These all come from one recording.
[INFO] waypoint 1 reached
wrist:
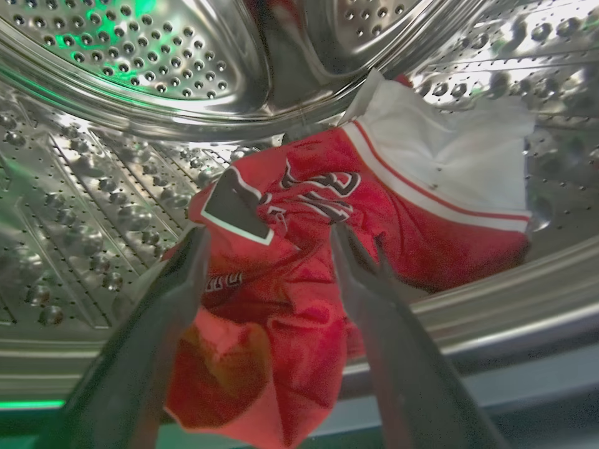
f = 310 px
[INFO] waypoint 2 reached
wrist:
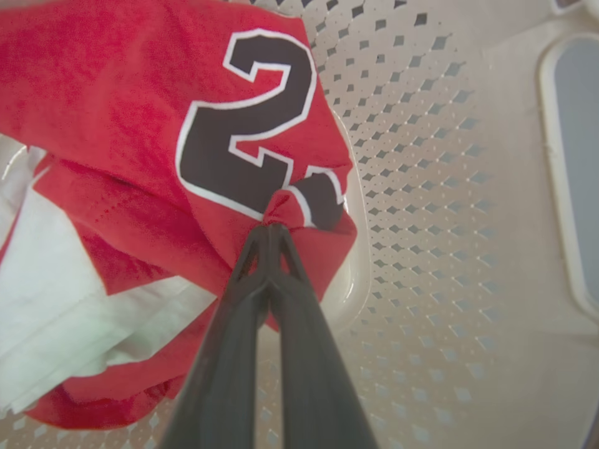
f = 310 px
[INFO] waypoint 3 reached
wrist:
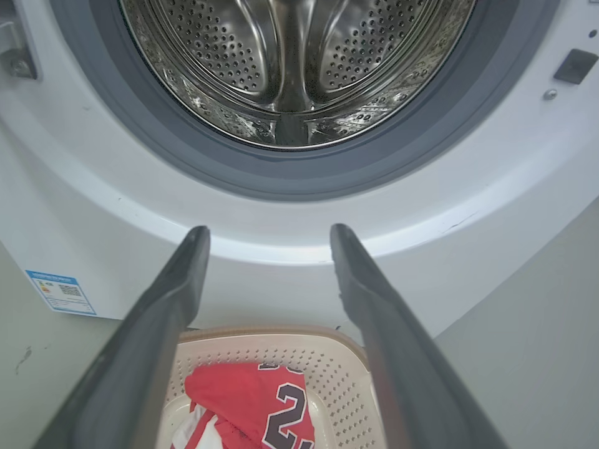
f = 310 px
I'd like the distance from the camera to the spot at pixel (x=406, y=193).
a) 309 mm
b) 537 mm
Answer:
a
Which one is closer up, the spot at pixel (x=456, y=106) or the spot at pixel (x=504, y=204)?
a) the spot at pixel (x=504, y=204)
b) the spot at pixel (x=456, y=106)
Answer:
b
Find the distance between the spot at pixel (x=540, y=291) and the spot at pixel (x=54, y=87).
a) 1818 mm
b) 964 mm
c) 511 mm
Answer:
b
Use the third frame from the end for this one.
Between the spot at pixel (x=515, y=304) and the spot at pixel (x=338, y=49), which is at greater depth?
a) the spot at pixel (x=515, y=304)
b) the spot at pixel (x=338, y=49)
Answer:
b
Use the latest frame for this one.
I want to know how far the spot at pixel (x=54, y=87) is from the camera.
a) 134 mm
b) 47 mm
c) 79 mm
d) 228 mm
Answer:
d
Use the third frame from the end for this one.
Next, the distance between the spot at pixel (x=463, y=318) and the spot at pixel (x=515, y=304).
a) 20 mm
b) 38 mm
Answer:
a
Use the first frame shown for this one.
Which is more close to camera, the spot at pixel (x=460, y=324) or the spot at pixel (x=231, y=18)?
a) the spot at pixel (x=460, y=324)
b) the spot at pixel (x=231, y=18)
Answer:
a
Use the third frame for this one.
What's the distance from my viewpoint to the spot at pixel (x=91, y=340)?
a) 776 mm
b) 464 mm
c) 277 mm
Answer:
b
